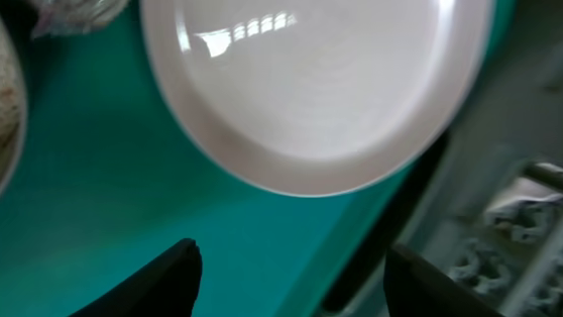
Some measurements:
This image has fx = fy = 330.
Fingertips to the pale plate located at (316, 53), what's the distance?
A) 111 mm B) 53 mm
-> A)
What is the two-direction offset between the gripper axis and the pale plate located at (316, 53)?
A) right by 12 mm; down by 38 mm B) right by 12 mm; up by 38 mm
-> B)
